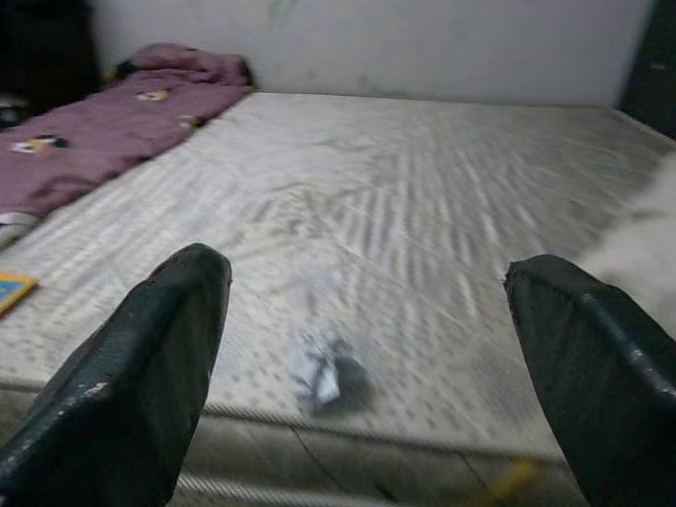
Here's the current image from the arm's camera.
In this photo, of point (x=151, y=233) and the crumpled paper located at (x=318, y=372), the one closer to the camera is the crumpled paper located at (x=318, y=372).
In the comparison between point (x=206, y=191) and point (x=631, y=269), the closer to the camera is point (x=631, y=269).
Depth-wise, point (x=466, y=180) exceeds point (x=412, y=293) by thirteen inches.
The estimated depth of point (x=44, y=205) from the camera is twenty-eight inches.
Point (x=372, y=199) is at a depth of thirty-one inches.
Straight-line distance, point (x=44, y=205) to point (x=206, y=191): ten inches.
